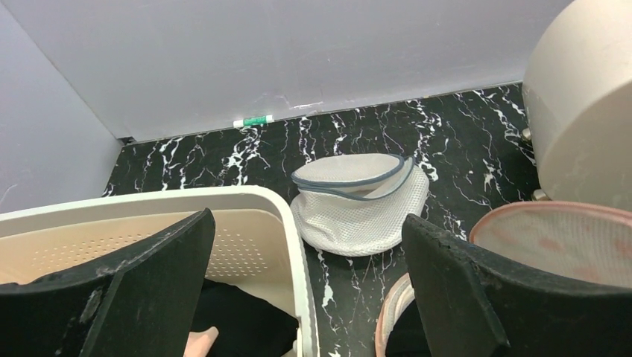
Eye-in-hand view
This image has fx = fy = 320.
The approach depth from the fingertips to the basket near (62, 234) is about 78 millimeters.
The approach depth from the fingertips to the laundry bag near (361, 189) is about 169 millimeters.
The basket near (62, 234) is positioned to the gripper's left.
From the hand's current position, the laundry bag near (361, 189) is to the right.
